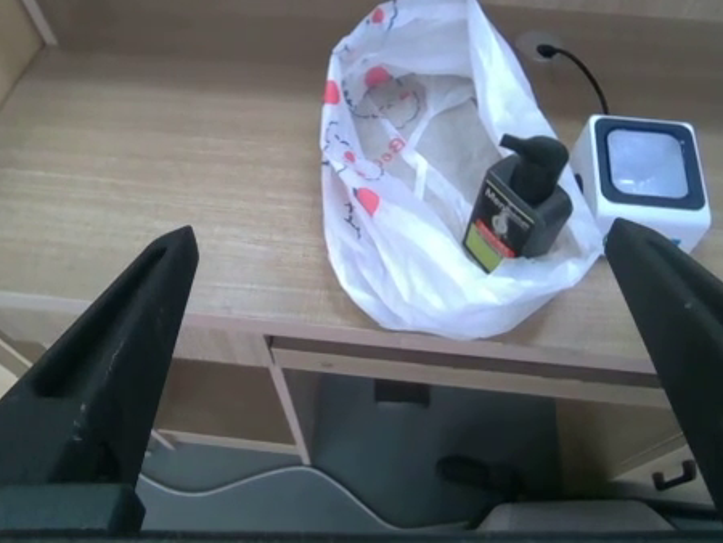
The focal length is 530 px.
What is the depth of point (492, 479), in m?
1.012
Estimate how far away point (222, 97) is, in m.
0.563
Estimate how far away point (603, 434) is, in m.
0.885
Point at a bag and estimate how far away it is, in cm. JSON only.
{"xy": [426, 85], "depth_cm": 56.0}
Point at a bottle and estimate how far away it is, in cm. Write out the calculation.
Pixel: (522, 204)
Opposite edges: (479, 191), (565, 220)
Size in the image = √((565 − 479)² + (220 − 191)²) = 91 px
Real size ≈ 6.5 cm
Distance = focal length × real size ÷ size in the image = 530 × 6.5 ÷ 91 = 37.9 cm
